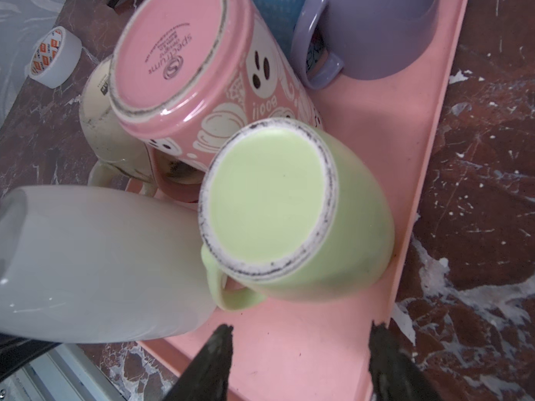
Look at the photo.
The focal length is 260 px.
**Is the gripper's left side, from the camera's view, the side facing the pink mug at 178,49?
Options: no | yes**
yes

**If the image were mistakenly rotated 180 degrees, which side of centre would the pink mug at 178,49 land on, left or right?
Options: left | right**
right

**Which direction, right or left, do you sweep the white mug at 90,260 to get it closer to the gripper, as the camera sees it?
Options: left | right**
right

**If this photo were mirrored top-to-bottom, would the upside-down green mug at 273,204 appear on the right or left of the white mug at 90,260?
Options: right | left**
right

